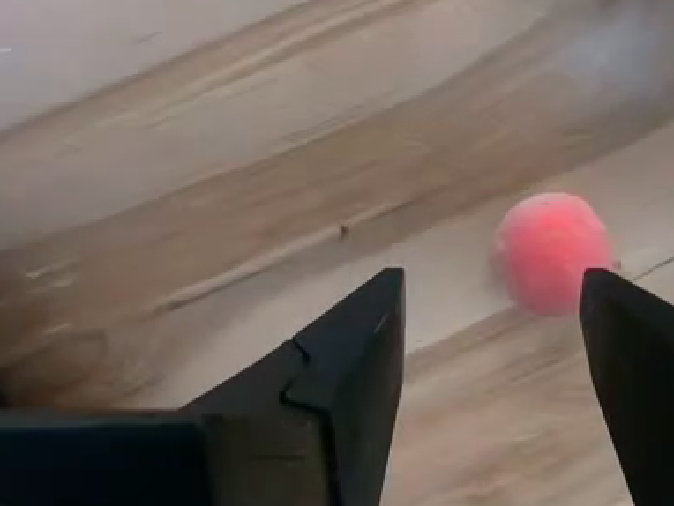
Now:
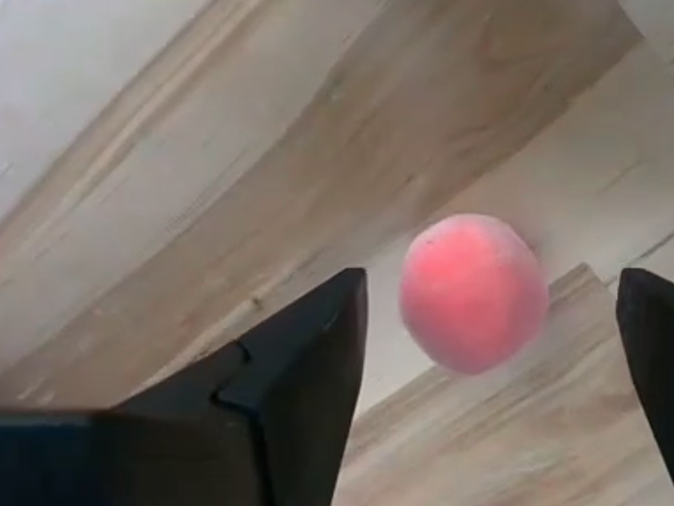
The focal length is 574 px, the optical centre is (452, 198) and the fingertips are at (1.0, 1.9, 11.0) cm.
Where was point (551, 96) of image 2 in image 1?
[637, 123]
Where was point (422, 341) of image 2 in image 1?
[515, 283]
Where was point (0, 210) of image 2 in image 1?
[120, 73]
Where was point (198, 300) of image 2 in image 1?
[284, 214]
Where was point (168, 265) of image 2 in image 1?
[272, 173]
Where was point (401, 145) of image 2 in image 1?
[521, 126]
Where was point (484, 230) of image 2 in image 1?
[579, 206]
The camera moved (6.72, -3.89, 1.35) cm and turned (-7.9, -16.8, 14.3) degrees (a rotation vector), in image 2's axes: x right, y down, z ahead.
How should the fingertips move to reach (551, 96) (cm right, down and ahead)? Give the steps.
Same point in image 1: (637, 123)
Lens distortion: small
With the camera's turn undone = (637, 123) rotated by (7.9, 16.8, -14.3) degrees = (817, -54)
Parallax in x = 817 - 551 = 266 px
Pixels from centre = 817 - 452 = 365 px
Depth = (focal length * move right - pixels from centre * move ahead) / parallax = (574 * 6.72 - 365 * 1.35) / 266 = (3857.28 - 492.75) / 266 = 3364.53 / 266 = 12.6 cm
Right of the camera = (x - centre x) * depth / focal length = (551 - 452) * 12.6 / 574 = 2.2 cm
Down from the camera = (y - centre y) * depth / focal length = (96 - 198) * 12.6 / 574 = -2.2 cm
Offset = (right, down, depth) - fingertips = (2.2, -2.2, 12.6) - (1.0, 1.9, 11.0) = (1.2, -4.1, 1.6) cm
Would closing now pinch that exact spot? no
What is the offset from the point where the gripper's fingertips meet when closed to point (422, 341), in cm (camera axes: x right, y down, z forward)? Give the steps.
Same point in image 1: (515, 283)
Lens distortion: small
With the camera's turn undone = (515, 283) rotated by (7.9, 16.8, -14.3) degrees = (704, 166)
Parallax in x = 704 - 422 = 282 px
Pixels from centre = 704 - 452 = 252 px
Depth = (focal length * move right - pixels from centre * move ahead) / parallax = (574 * 6.72 - 252 * 1.35) / 282 = (3857.28 - 340.2) / 282 = 3517.08 / 282 = 12.5 cm
Right of the camera = (x - centre x) * depth / focal length = (422 - 452) * 12.5 / 574 = -0.7 cm
Down from the camera = (y - centre y) * depth / focal length = (341 - 198) * 12.5 / 574 = 3.1 cm
Offset = (right, down, depth) - fingertips = (-0.7, 3.1, 12.5) - (1.0, 1.9, 11.0) = (-1.7, 1.2, 1.5) cm
Would closing now pinch that exact spot? maybe
